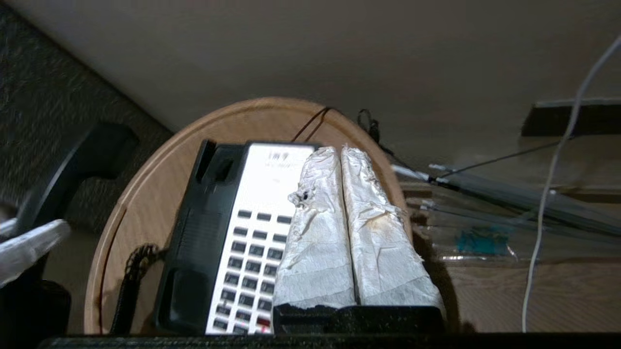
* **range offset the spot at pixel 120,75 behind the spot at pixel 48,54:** 99 millimetres
